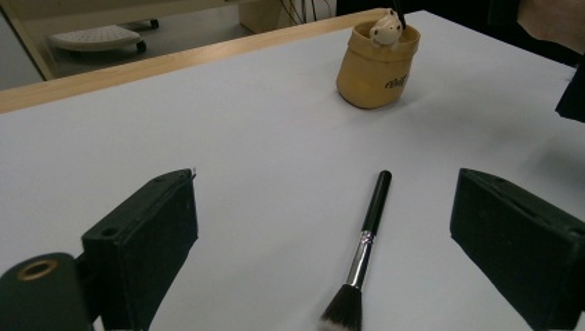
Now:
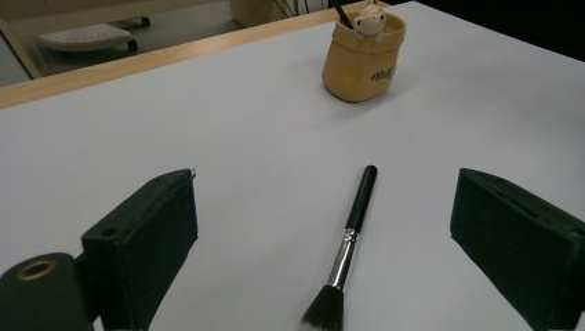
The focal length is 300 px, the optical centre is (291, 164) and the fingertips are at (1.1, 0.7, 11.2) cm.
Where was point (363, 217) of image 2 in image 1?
[379, 220]
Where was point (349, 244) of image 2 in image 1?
[366, 246]
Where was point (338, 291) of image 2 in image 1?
[357, 291]
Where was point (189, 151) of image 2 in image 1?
[197, 153]
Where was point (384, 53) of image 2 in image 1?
[398, 61]
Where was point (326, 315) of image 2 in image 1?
[346, 312]
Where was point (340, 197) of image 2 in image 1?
[355, 201]
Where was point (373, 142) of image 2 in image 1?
[386, 148]
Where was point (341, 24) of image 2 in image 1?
[357, 32]
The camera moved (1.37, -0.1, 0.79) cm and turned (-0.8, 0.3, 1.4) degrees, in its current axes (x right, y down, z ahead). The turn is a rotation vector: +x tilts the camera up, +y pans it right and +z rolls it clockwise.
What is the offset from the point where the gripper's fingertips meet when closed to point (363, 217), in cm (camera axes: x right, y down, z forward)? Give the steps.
In image 1: (379, 220)
Lens distortion: small
With the camera's turn undone = (379, 220) rotated by (0.8, -0.3, -1.4) degrees = (378, 213)
Parallax in x = 378 − 363 = 15 px
Pixels from centre = 378 − 291 = 87 px
Depth = (focal length × move right − pixels from centre × move ahead) ÷ parallax = (300 × 1.37 − 87 × 0.79) ÷ 15 = (411 − 68.73) ÷ 15 = 342.27 ÷ 15 = 22.8 cm
Right of the camera = (x − centre x) × depth ÷ focal length = (363 − 291) × 22.8 ÷ 300 = 5.5 cm
Down from the camera = (y − centre y) × depth ÷ focal length = (217 − 164) × 22.8 ÷ 300 = 4.0 cm
From the fingertips = (right, down, depth) − fingertips = (5.5, 4.0, 22.8) − (1.1, 0.7, 11.2) = (4.4, 3.3, 11.6) cm
Would closing now pinch that exact spot? no
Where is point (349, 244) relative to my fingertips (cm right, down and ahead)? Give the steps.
In image 1: (366, 246)
Lens distortion: small
With the camera's turn undone = (366, 246) rotated by (0.8, -0.3, -1.4) degrees = (366, 240)
Parallax in x = 366 − 349 = 17 px
Pixels from centre = 366 − 291 = 75 px
Depth = (focal length × move right − pixels from centre × move ahead) ÷ parallax = (300 × 1.37 − 75 × 0.79) ÷ 17 = (411 − 59.25) ÷ 17 = 351.75 ÷ 17 = 20.7 cm
Right of the camera = (x − centre x) × depth ÷ focal length = (349 − 291) × 20.7 ÷ 300 = 4.0 cm
Down from the camera = (y − centre y) × depth ÷ focal length = (244 − 164) × 20.7 ÷ 300 = 5.5 cm
From the fingertips = (right, down, depth) − fingertips = (4.0, 5.5, 20.7) − (1.1, 0.7, 11.2) = (2.9, 4.8, 9.5) cm
Would closing now pinch that exact spot? no
